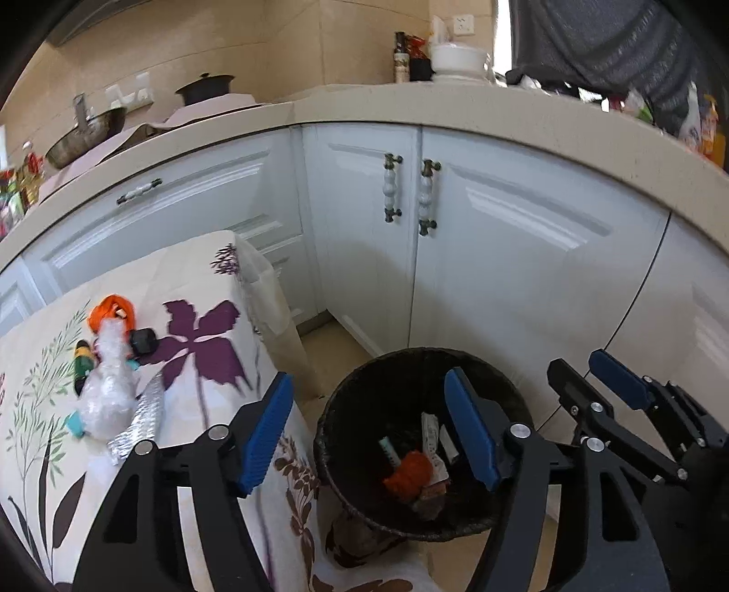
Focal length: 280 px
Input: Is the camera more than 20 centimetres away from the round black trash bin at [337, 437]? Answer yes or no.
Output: Yes.
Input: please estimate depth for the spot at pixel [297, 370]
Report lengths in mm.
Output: 583 millimetres.
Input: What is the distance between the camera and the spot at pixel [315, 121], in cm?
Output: 51.0 centimetres.
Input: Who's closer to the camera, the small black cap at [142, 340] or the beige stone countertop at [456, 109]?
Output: The small black cap.
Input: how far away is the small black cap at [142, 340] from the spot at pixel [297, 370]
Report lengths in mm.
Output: 432 millimetres.
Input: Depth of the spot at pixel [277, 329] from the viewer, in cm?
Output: 48.3 centimetres.
